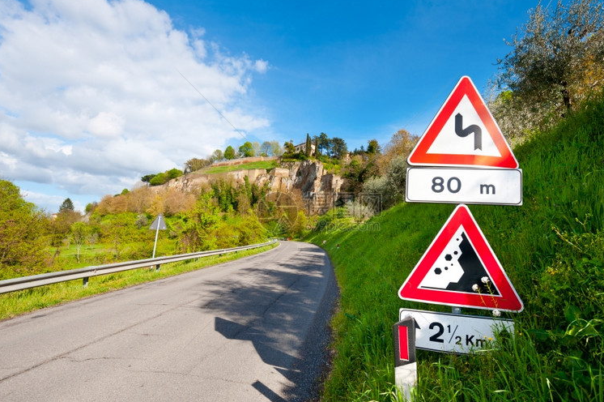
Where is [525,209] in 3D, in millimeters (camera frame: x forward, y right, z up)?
(3977, 3439, -138)

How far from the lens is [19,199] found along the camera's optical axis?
38.4 feet

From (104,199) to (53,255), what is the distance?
246 ft

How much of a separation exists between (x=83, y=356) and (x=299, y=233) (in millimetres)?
61597

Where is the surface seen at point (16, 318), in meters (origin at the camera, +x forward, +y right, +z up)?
(5.97, -5.85, -2.45)

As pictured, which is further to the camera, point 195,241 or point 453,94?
point 195,241

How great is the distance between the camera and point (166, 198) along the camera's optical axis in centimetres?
6001

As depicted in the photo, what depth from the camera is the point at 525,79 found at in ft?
30.8

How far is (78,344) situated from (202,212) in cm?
1994

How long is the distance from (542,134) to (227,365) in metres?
8.19

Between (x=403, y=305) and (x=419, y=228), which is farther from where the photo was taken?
(x=419, y=228)

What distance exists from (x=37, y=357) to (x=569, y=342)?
609 centimetres

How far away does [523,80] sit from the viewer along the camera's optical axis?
31.1ft

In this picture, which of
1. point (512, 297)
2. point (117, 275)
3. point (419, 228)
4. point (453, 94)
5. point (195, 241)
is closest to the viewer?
point (512, 297)

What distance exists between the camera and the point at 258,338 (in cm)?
491

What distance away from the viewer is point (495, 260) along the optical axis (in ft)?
6.27

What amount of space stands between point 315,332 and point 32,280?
7576 millimetres

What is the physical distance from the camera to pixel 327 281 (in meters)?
10.8

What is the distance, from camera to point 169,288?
905 centimetres

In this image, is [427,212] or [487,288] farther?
[427,212]

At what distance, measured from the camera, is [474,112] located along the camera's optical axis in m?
2.16

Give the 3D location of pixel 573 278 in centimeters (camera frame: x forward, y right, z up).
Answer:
(185, 199, -57)

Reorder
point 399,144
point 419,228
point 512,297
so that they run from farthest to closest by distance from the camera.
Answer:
point 399,144 > point 419,228 > point 512,297
